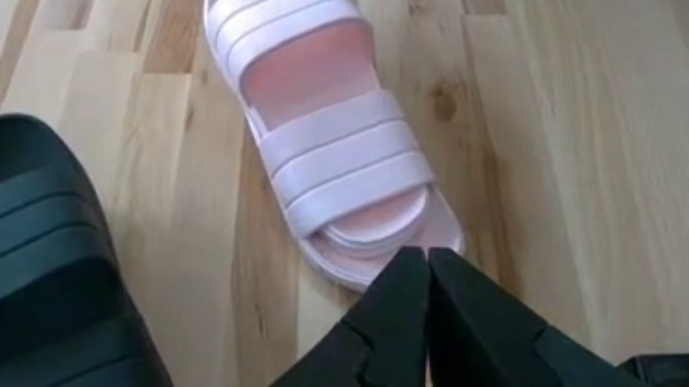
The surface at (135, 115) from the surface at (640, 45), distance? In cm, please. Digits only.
35
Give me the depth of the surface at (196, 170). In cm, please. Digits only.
43
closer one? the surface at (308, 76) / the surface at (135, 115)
surface at (308, 76)
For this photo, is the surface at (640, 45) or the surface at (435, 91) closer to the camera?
surface at (640, 45)
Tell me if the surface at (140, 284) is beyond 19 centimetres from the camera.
Yes
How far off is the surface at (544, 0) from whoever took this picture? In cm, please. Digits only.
32
